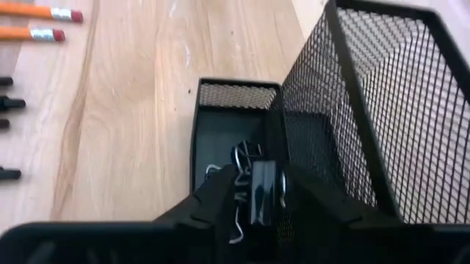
Counting only the direction the gripper points, the orange pencil at <51, 13> is ahead of the jaw tips by 109 millimeters.
To bring the jaws onto the orange pencil at <51, 13> vertically in the wrist view, the gripper should travel 79 millimeters up.
To line up with the orange pencil at <51, 13>, the gripper must shift left.
